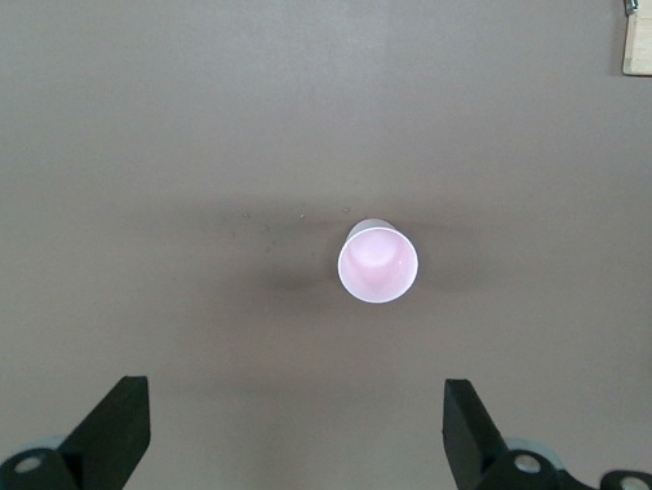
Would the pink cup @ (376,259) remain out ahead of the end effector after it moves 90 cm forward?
No.
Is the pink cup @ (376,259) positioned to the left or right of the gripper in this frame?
Right.
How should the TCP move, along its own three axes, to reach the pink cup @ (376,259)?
Right by 6.1 cm, down by 3.8 cm and forward by 39.7 cm.
